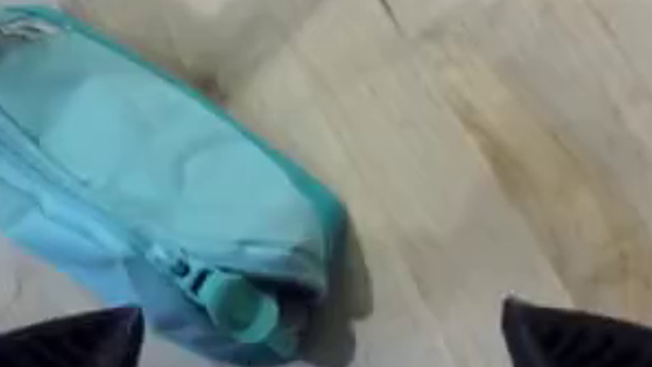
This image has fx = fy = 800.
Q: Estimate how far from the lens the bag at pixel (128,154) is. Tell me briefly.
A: Seen from the camera, the bag at pixel (128,154) lies at a depth of 28.3 centimeters.
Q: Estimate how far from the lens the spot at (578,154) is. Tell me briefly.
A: Seen from the camera, the spot at (578,154) lies at a depth of 29.4 centimeters.
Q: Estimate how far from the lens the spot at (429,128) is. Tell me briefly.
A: Seen from the camera, the spot at (429,128) lies at a depth of 31.8 centimeters.
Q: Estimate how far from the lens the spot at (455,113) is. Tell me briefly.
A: Seen from the camera, the spot at (455,113) lies at a depth of 31.6 centimeters.
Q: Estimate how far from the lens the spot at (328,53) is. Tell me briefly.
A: Seen from the camera, the spot at (328,53) lies at a depth of 34.5 centimeters.
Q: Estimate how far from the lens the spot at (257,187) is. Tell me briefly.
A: Seen from the camera, the spot at (257,187) lies at a depth of 27.9 centimeters.
